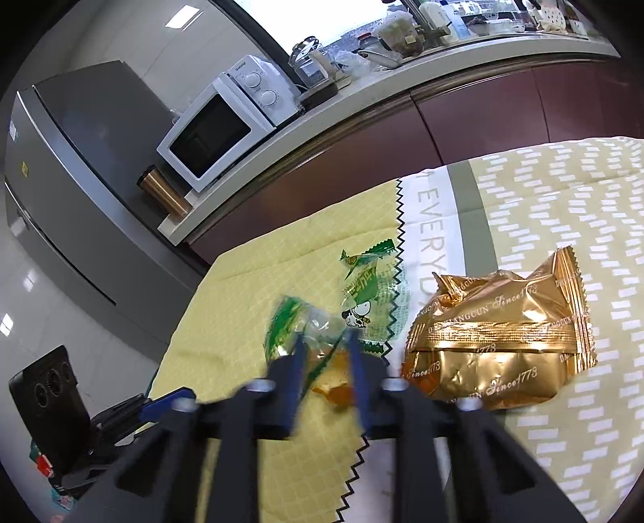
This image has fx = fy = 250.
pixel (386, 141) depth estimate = 44.4 centimeters
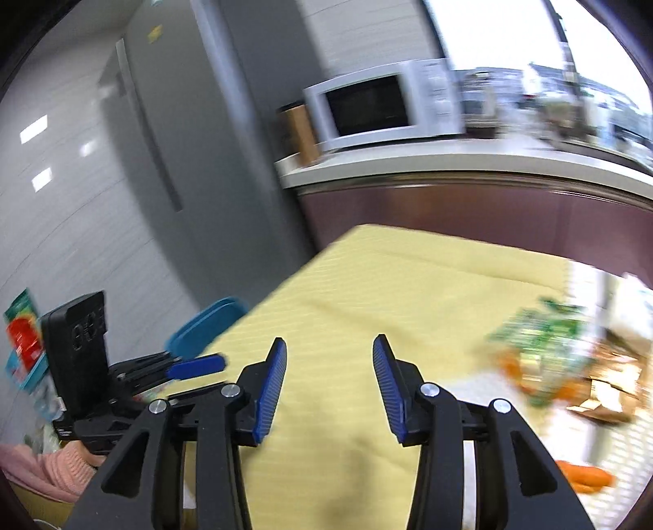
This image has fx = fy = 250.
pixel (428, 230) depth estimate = 59.2 centimeters
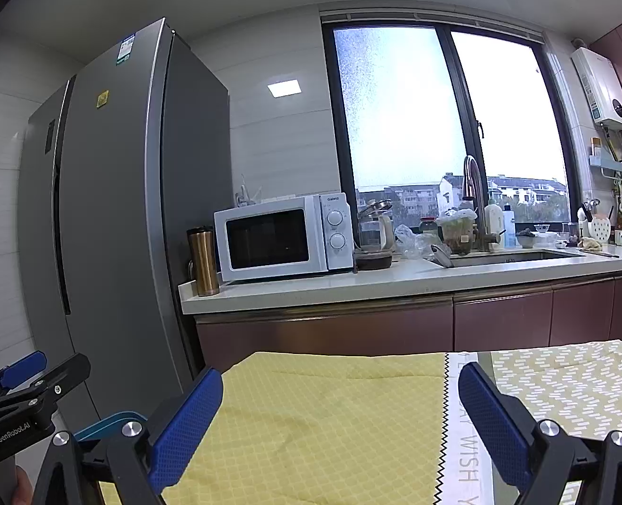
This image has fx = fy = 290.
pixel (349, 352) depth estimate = 71.9 centimeters
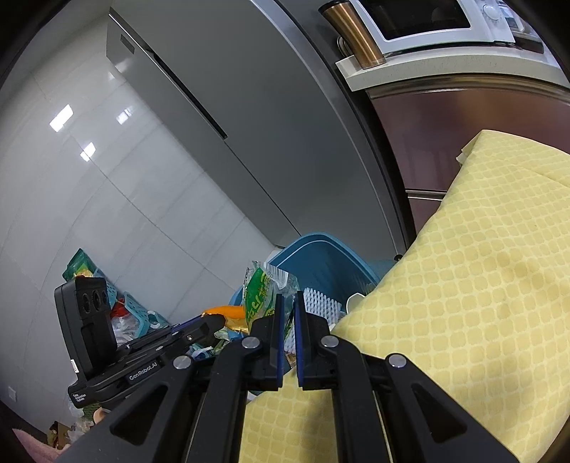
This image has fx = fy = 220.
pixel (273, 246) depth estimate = 154.5 centimeters
